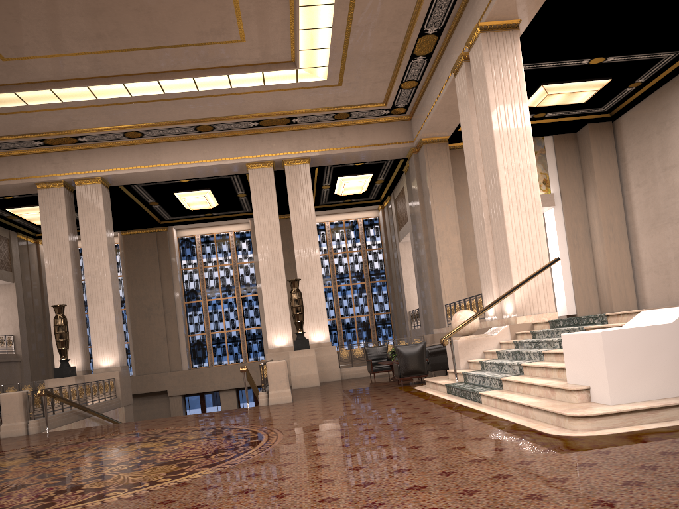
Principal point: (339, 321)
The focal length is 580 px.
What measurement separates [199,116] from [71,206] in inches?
183

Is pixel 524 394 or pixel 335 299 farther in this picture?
pixel 335 299

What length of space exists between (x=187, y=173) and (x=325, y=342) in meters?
6.24

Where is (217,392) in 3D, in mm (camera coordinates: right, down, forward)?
(-4805, 2796, 22945)

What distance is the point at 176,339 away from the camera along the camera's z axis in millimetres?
22742

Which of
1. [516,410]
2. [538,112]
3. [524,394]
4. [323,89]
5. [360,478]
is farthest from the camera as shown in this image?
[538,112]

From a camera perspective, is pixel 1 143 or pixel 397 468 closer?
pixel 397 468

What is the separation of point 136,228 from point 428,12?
588 inches

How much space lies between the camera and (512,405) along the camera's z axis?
6453 mm

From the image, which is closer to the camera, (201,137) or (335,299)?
(201,137)

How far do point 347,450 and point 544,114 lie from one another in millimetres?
13553

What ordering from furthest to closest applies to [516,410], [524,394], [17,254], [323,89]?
[17,254], [323,89], [524,394], [516,410]

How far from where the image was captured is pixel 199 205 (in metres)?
20.2

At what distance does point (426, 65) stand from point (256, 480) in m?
11.9

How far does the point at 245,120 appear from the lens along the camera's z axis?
15.7m

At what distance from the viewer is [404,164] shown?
18358mm

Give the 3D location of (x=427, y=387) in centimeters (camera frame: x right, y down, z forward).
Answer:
(162, 121, 1077)

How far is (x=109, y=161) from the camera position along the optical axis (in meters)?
16.1

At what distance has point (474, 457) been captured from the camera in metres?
4.44

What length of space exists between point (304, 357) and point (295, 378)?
0.56 m

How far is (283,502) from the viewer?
12.4 feet

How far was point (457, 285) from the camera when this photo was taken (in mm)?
15993

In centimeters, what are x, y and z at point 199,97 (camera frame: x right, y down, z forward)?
(-340, -542, 1415)
